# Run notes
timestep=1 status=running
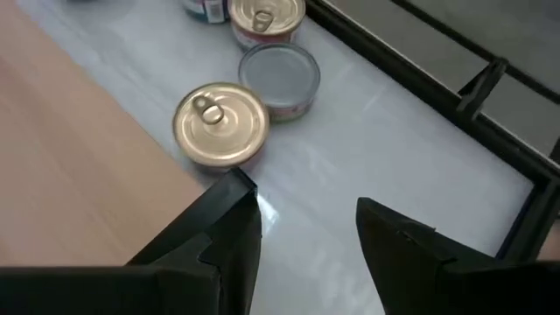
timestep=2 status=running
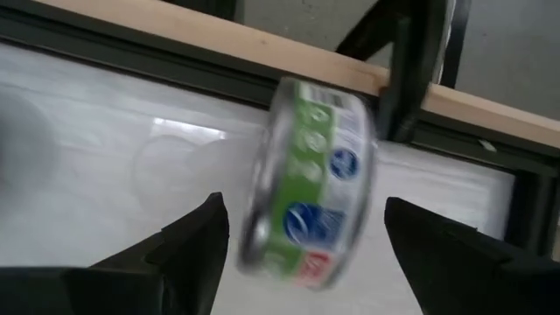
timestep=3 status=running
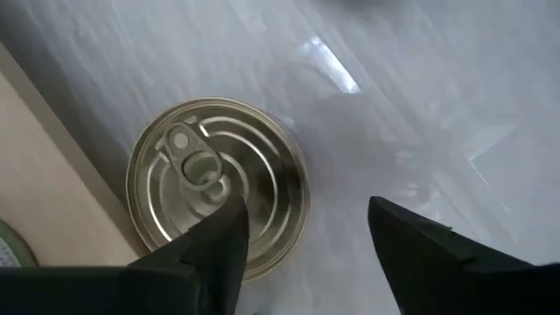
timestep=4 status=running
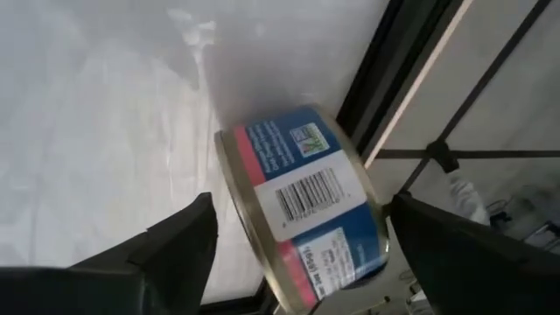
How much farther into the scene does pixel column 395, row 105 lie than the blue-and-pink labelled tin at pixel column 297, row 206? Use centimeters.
5.7 cm

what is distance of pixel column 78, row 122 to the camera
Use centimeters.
12.1 cm

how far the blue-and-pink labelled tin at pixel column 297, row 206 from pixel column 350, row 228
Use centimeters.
2.0 cm

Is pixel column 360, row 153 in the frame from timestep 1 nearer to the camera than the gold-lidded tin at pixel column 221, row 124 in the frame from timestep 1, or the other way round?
The gold-lidded tin at pixel column 221, row 124 in the frame from timestep 1

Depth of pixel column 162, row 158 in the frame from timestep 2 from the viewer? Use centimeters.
15.8 cm

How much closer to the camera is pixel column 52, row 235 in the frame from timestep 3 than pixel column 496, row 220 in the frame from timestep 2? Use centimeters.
4.6 cm

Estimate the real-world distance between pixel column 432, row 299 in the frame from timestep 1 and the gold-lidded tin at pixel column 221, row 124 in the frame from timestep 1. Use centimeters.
21.4 cm

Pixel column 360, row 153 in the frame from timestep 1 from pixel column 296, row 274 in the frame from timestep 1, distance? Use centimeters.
14.0 cm

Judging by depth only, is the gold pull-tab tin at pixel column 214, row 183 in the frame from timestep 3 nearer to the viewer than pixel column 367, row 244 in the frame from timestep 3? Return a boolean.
True

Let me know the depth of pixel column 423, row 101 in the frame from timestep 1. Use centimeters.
34.0 cm

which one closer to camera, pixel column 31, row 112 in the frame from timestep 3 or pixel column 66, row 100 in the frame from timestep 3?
Pixel column 31, row 112 in the frame from timestep 3

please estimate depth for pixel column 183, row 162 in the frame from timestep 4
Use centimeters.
15.2 cm

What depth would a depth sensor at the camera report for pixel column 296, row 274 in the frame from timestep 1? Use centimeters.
25.2 cm

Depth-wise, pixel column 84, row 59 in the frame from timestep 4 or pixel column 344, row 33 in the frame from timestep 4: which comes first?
Pixel column 84, row 59 in the frame from timestep 4

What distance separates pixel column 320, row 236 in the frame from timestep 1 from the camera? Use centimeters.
26.6 cm

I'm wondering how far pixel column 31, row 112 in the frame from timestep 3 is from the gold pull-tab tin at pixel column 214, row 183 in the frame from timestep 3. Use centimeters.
10.0 cm

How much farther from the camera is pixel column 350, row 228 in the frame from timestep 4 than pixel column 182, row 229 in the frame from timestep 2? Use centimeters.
2.2 cm

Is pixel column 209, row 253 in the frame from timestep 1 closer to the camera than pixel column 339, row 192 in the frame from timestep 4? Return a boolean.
True

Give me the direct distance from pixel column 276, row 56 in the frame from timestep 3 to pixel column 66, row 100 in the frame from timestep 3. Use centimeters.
13.8 cm

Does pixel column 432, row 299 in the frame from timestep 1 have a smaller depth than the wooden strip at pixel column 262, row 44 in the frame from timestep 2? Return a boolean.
True

